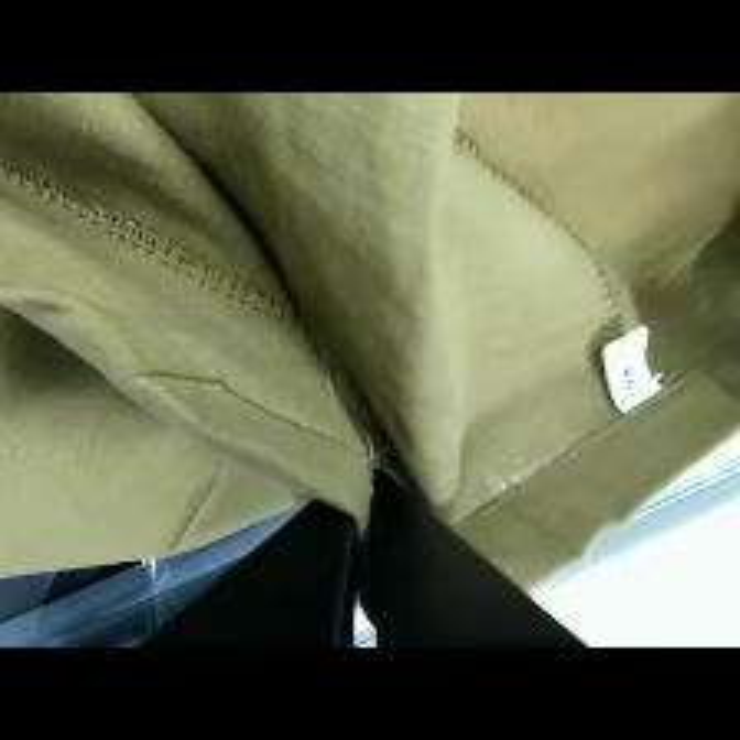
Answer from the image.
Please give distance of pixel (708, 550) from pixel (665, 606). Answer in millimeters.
26 mm.
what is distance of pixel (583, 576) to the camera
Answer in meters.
0.277 m.
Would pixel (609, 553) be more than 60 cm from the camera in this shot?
No.
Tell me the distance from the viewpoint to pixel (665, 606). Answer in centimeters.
28.9 cm.
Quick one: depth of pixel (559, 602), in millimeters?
278 mm.
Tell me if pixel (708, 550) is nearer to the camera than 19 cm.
No.
